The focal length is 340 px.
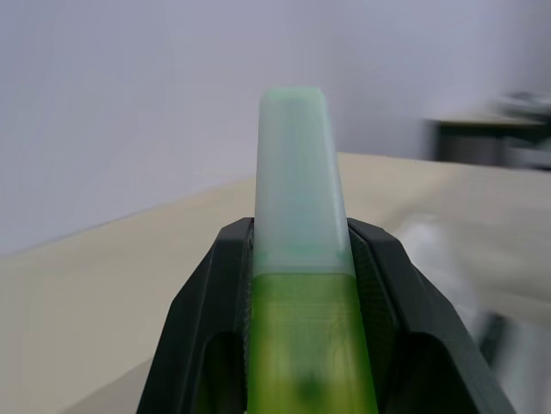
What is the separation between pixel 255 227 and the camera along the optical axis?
0.296 ft

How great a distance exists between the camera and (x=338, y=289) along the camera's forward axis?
0.250ft

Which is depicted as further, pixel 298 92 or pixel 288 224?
pixel 298 92

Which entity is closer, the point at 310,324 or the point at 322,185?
the point at 310,324

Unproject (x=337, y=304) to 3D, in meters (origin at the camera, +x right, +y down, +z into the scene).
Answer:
(0.013, 0.021, 0.074)

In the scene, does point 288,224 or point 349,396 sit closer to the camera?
point 349,396

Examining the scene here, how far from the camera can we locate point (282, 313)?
73 mm

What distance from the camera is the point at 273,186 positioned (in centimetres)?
9.6

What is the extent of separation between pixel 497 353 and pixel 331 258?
0.23 meters

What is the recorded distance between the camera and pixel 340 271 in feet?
0.26

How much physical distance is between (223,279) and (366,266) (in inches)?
1.21

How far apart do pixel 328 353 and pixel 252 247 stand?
3.0 centimetres

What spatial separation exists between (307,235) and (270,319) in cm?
2.3

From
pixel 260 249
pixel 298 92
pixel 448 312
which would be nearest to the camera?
pixel 448 312

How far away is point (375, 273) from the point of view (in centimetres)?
6.9

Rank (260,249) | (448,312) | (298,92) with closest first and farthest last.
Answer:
(448,312) → (260,249) → (298,92)

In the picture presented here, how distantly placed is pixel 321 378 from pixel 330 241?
3.2 cm

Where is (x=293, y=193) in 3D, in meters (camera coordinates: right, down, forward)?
(0.005, -0.004, 0.094)

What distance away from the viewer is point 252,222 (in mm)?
94

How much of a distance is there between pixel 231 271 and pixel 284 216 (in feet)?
0.09

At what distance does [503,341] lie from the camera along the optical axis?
246 mm

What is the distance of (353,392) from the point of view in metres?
0.07

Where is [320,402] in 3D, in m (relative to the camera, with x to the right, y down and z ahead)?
(0.009, 0.037, 0.064)
